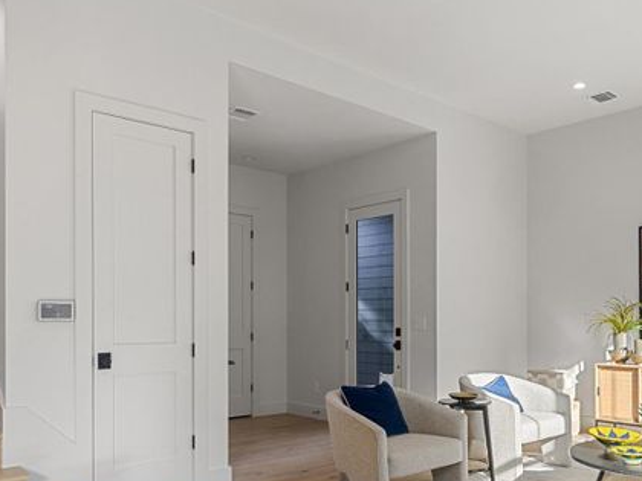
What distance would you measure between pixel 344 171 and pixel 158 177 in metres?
3.13

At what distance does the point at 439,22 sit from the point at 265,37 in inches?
51.0

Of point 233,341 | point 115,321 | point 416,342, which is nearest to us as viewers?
point 115,321

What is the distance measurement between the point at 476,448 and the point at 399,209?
2.66 m

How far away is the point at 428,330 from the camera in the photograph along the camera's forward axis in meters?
5.87

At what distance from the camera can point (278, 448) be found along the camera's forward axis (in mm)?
5596

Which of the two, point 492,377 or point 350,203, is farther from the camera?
point 350,203

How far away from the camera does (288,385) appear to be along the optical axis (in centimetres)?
775

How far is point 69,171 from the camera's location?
13.2 ft

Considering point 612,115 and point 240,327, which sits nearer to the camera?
point 612,115

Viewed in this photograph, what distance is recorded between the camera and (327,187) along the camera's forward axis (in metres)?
7.44

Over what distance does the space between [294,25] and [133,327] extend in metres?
2.40

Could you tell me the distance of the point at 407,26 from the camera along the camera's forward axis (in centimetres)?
467

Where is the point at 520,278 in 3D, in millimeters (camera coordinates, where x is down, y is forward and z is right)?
(418, 6617, 2210)

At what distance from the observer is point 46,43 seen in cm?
408

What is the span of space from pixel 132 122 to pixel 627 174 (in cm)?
448

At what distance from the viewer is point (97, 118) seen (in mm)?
4184

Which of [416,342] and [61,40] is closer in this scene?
[61,40]

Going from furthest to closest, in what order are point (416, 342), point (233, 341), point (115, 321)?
1. point (233, 341)
2. point (416, 342)
3. point (115, 321)

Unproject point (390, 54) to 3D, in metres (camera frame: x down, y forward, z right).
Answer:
(-1.45, 5.15, 0.59)

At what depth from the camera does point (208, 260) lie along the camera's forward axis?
450 centimetres

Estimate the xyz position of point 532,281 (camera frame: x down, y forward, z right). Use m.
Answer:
(0.45, 6.60, 2.35)

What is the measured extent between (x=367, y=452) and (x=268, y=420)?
3.97 metres
